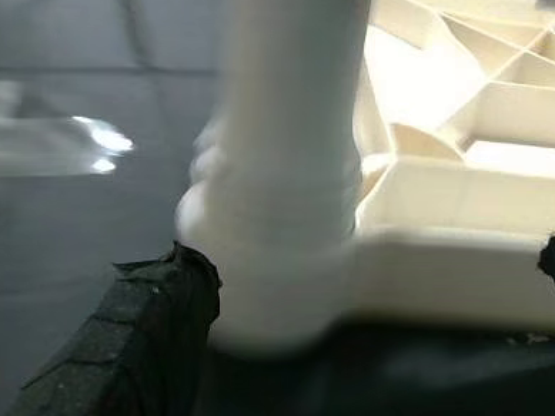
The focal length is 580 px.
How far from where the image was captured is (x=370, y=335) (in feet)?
0.653

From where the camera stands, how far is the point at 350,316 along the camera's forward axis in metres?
0.203

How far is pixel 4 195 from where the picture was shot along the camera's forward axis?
0.248 m

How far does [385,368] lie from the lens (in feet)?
0.619

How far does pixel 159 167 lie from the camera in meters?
0.282

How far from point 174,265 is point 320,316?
103 millimetres

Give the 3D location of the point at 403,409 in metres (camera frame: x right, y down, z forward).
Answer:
(0.040, 0.064, 0.180)

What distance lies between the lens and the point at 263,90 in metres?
0.148

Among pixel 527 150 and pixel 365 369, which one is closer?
pixel 365 369

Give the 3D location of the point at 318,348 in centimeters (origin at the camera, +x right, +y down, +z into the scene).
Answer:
(1.4, 4.7, 19.2)

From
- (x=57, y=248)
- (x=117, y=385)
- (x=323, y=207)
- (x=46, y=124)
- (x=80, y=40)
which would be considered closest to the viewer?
(x=117, y=385)

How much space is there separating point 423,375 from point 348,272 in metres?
0.043

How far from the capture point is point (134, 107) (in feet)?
1.095

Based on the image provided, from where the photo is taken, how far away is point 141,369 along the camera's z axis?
71mm

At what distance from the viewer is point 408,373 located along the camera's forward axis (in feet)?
0.618

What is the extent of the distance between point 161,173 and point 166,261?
0.183 m

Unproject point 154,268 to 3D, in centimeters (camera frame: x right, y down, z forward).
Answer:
(-1.9, 1.0, 9.3)

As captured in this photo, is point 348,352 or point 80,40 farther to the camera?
point 80,40

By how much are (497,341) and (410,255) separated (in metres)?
0.051

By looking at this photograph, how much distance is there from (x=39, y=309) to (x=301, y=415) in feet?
0.300

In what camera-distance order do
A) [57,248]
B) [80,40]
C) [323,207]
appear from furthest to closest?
[80,40]
[57,248]
[323,207]

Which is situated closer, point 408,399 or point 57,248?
point 408,399

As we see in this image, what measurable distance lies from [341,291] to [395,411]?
41 mm
